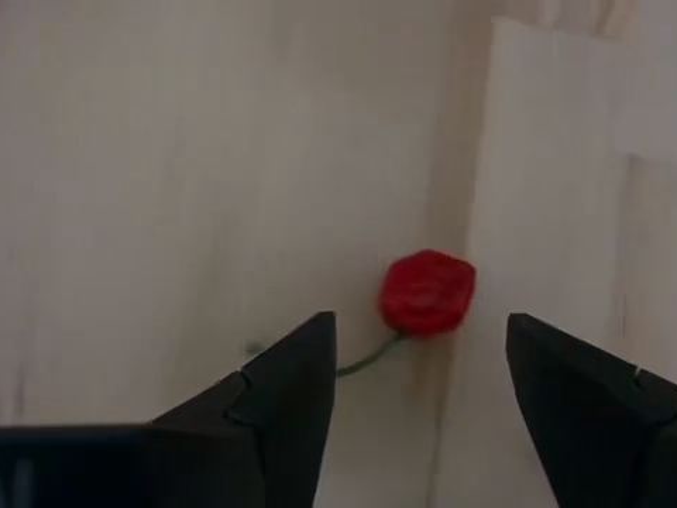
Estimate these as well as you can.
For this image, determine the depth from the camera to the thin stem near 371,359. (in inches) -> The thin stem near 371,359 has a depth from the camera of 5.0 in.
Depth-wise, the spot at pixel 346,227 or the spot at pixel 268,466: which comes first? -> Of the two, the spot at pixel 346,227 and the spot at pixel 268,466, the one nearest the camera is the spot at pixel 268,466.
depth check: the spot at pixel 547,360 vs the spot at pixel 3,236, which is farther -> Ranking the spot at pixel 547,360 and the spot at pixel 3,236 by depth, the farther comes out as the spot at pixel 3,236.
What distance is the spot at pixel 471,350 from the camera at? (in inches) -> Along the camera's viewing axis, the spot at pixel 471,350 is 5.0 in out.
